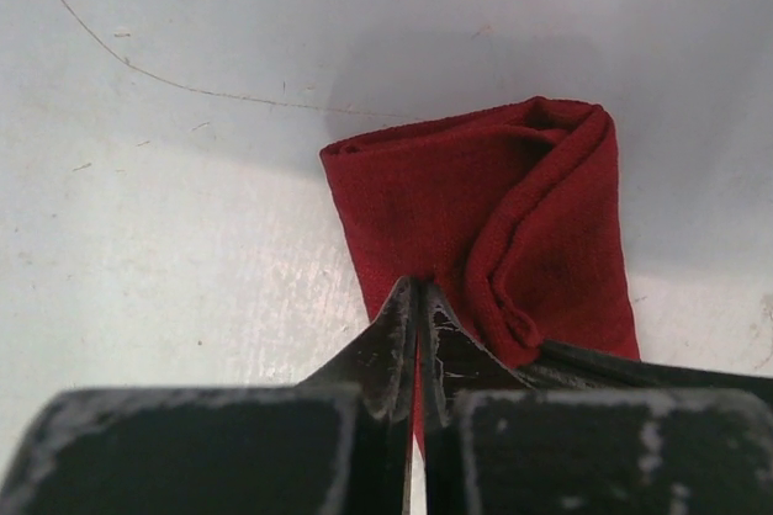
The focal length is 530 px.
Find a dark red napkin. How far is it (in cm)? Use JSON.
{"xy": [476, 192], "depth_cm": 15.6}
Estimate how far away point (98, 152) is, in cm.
14.7
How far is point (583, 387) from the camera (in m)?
0.135
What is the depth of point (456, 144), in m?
0.151
